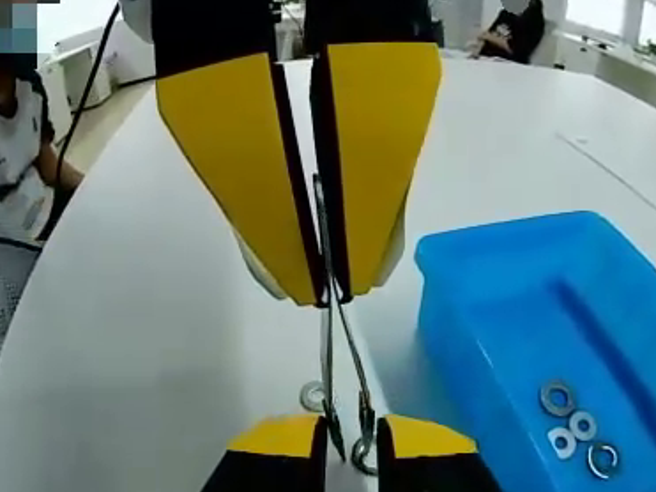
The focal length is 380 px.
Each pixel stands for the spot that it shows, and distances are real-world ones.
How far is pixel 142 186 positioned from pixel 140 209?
0.144 feet

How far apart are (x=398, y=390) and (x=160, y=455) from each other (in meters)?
0.11

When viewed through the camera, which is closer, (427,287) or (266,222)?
(266,222)

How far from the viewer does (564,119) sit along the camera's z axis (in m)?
0.46

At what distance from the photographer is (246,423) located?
0.15 m

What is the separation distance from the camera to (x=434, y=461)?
0.243 ft

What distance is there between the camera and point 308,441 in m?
0.09

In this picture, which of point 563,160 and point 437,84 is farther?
point 563,160

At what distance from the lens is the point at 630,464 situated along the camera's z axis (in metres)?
0.11

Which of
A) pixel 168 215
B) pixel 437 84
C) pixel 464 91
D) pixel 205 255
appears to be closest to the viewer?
pixel 437 84

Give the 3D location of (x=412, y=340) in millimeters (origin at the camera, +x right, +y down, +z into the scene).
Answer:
(42, 48, 181)

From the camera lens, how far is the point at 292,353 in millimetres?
178

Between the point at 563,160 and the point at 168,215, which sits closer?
the point at 168,215

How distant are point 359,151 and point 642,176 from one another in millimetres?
458

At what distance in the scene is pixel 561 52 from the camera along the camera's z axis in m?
2.82

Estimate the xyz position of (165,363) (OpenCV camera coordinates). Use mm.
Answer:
(-84, 59, 172)

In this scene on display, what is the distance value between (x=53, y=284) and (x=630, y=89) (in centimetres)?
337.1

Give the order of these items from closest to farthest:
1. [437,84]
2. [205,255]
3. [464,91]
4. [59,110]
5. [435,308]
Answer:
[437,84] → [435,308] → [205,255] → [464,91] → [59,110]

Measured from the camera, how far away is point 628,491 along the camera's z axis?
0.10 meters

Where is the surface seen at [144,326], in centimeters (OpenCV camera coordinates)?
(-10.5, 4.5, 19.2)

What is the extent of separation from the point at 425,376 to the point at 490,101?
47.6 centimetres

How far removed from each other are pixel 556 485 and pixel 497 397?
0.04 m

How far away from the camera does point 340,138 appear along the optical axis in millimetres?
61
